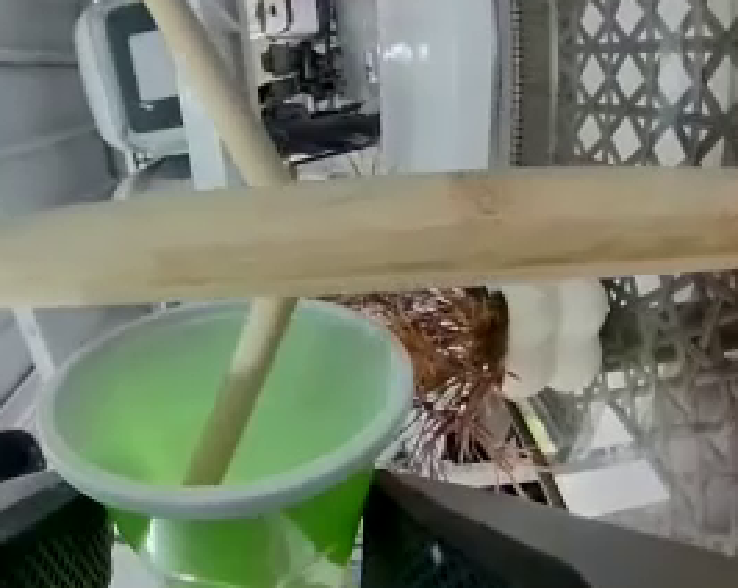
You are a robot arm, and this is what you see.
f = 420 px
* **shallower of the spot at pixel (292,23) and the spot at pixel (76,234):** the spot at pixel (76,234)
* **distance camera to the spot at pixel (18,572):** 0.045 metres
* **distance from camera to the spot at pixel (12,239):** 0.061 metres
* **lens-to-spot at pixel (54,489) distance:** 0.060 metres
* **estimated depth of the spot at pixel (539,317):** 0.296 metres
* **the spot at pixel (617,320) depth estimate:** 0.315 metres
* **3D distance between the spot at pixel (54,489) and the spot at pixel (18,572):** 0.018 metres
* **range the spot at pixel (76,234) to the spot at pixel (12,239):** 0.015 metres
